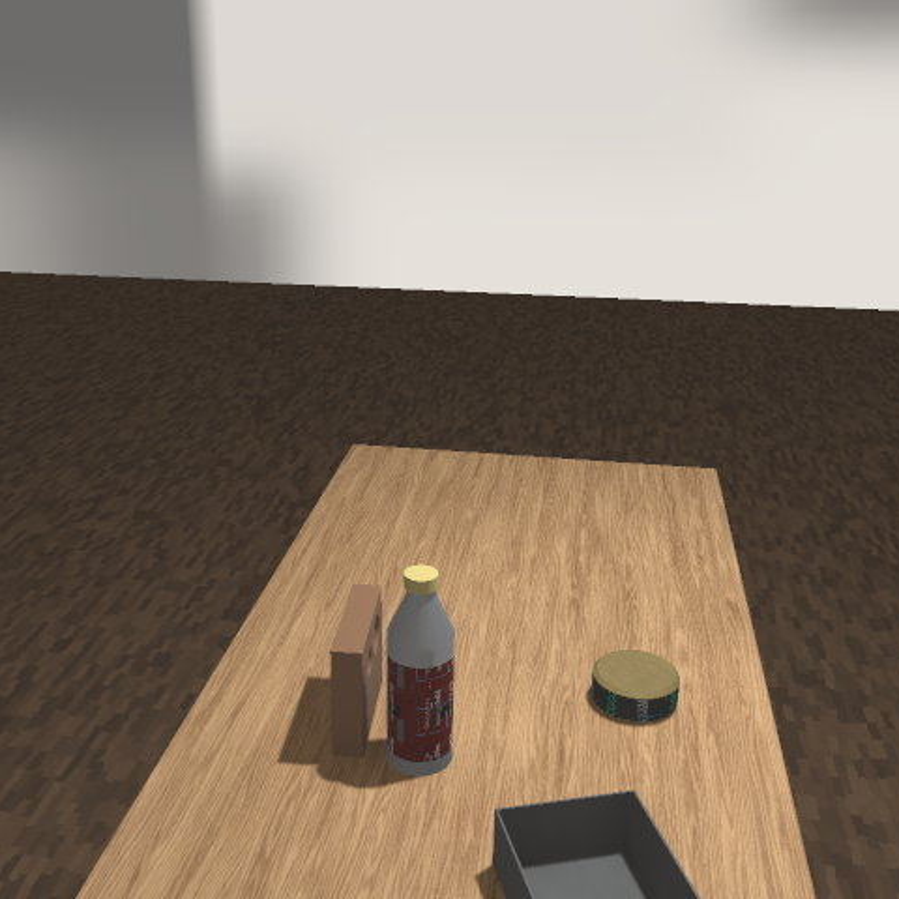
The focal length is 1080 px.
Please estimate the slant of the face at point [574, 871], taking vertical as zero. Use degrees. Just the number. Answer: 90
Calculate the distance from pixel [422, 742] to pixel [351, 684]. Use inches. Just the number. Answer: 3.2
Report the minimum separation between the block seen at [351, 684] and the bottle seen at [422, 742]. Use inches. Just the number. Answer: 0.8
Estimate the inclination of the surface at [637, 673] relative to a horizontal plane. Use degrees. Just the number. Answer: 0
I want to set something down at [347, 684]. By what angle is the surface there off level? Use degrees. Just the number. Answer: 90
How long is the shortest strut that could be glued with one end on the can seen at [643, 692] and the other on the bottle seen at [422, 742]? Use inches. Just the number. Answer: 6.3
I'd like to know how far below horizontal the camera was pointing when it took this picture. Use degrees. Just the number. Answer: 22
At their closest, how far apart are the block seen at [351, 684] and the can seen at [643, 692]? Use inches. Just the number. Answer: 8.4
